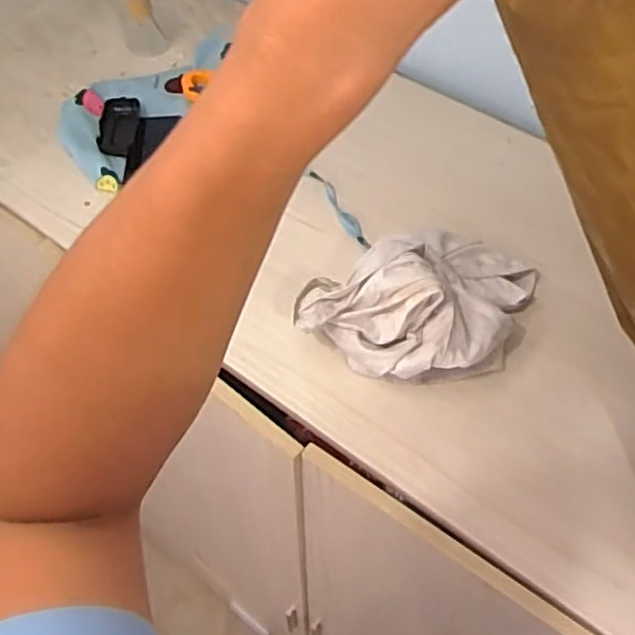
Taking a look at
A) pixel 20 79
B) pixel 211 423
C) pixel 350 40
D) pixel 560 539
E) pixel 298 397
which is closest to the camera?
pixel 350 40

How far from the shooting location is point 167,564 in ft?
7.044

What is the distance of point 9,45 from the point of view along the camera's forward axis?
1.047 meters

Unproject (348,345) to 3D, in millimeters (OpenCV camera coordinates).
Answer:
(34, 30, 713)

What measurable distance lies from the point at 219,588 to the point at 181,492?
1.144 ft

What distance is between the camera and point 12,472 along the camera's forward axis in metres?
0.251

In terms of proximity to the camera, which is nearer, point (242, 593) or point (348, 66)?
point (348, 66)

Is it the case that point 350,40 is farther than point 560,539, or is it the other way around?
point 560,539

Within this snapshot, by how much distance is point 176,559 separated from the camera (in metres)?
2.135

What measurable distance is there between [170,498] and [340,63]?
2.038 metres

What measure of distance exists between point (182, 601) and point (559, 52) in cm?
223.9

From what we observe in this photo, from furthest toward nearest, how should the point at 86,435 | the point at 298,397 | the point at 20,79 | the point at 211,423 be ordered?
the point at 211,423 → the point at 20,79 → the point at 298,397 → the point at 86,435

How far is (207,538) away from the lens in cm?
207.9

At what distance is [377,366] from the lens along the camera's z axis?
0.707 meters

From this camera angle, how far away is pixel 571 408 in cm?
72.0

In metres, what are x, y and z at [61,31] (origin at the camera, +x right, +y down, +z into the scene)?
(-0.419, -0.468, 1.086)

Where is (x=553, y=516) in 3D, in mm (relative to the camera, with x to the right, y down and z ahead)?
(236, 198, 662)

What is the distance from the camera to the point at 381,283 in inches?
27.52

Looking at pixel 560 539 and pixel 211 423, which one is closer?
pixel 560 539

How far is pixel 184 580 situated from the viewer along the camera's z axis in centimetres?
215.7

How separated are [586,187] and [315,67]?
159 millimetres

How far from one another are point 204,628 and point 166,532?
14.70 inches

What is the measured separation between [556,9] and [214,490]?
1.930 metres
